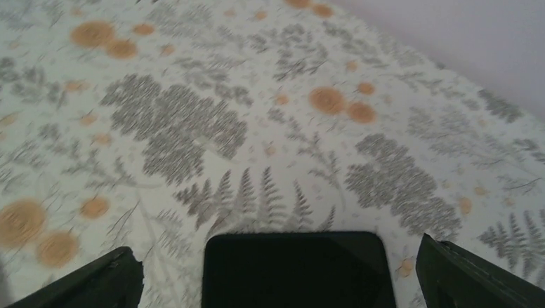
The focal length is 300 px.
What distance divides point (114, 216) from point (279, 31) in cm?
28.6

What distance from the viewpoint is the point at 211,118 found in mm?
312

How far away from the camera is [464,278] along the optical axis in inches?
2.94

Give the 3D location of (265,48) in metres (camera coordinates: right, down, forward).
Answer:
(-0.008, -0.129, 0.370)

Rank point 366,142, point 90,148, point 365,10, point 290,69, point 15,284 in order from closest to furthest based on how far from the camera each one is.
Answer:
point 15,284 → point 90,148 → point 366,142 → point 290,69 → point 365,10

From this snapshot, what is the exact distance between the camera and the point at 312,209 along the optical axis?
0.906ft

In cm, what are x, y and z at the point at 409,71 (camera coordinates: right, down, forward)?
(17.5, -10.6, 37.9)

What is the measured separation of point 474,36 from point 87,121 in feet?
1.449

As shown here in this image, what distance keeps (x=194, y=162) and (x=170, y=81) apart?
4.06 inches

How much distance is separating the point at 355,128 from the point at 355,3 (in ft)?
0.682

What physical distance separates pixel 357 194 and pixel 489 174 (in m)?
0.156

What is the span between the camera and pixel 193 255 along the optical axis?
0.808ft

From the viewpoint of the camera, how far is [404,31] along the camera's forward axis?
15.88 inches

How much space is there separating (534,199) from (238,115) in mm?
324

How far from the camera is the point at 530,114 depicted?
368 millimetres

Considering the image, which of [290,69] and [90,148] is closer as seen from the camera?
[90,148]

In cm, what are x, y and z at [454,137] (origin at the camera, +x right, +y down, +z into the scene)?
(20.6, -1.8, 33.6)

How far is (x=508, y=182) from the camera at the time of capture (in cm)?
31.4

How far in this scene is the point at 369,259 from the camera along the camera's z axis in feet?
0.816

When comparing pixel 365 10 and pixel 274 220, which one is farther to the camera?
pixel 365 10

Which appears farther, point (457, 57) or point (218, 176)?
point (457, 57)

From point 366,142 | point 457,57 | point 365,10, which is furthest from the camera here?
point 365,10

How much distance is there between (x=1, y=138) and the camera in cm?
27.6
